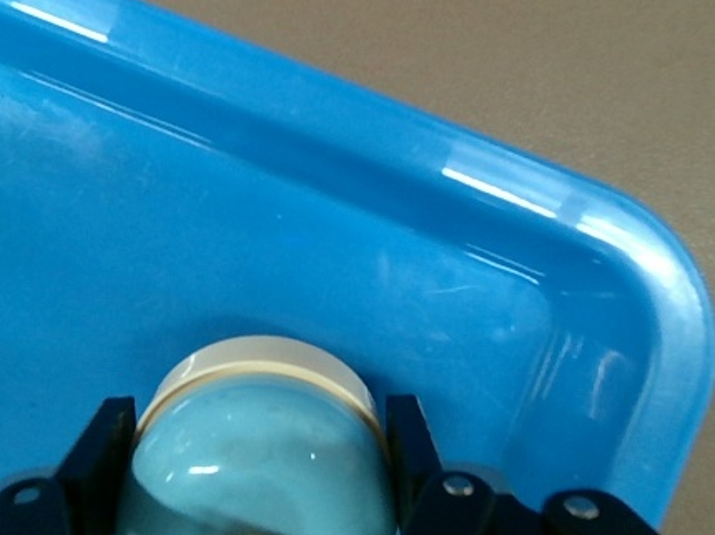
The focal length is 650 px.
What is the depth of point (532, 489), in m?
0.15
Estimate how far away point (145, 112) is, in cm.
16.4
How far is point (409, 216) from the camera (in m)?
0.16
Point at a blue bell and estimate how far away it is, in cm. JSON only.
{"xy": [258, 469], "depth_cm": 11.9}
